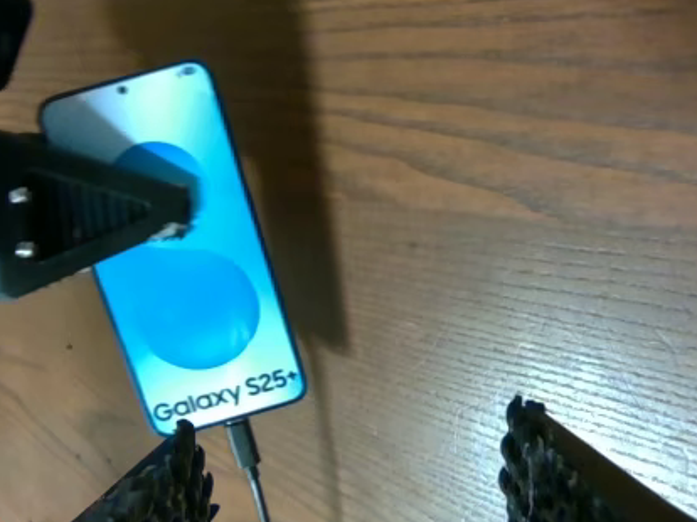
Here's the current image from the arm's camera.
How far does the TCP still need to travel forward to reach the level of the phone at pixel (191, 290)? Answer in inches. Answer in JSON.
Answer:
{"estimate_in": 5.4}
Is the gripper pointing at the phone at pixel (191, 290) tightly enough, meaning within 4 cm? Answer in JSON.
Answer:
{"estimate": false}
